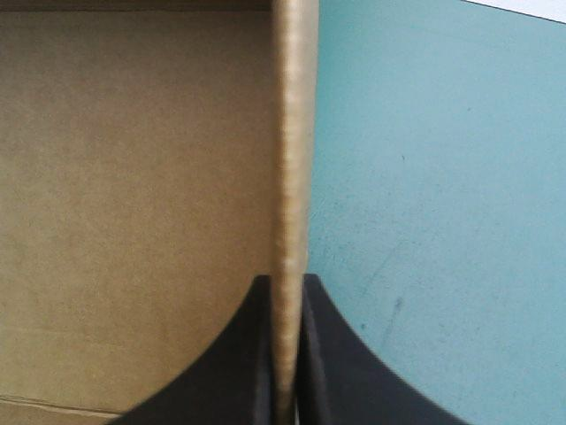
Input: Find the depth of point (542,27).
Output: roughly 18.9 inches
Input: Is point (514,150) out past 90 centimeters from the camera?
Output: no
